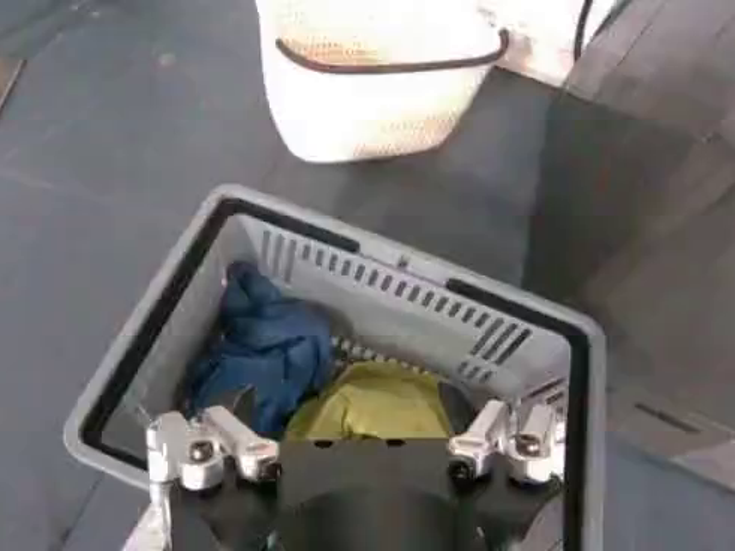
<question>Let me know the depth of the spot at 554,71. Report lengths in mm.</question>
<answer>1160</answer>
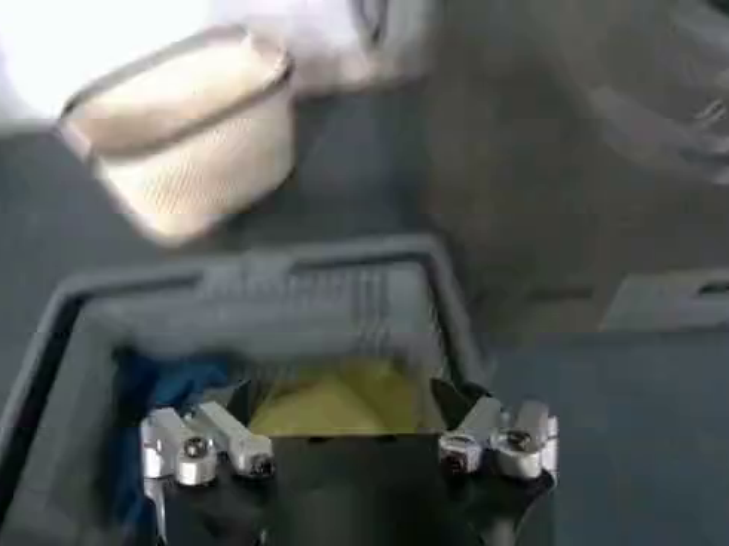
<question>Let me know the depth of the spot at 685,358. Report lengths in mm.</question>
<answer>711</answer>
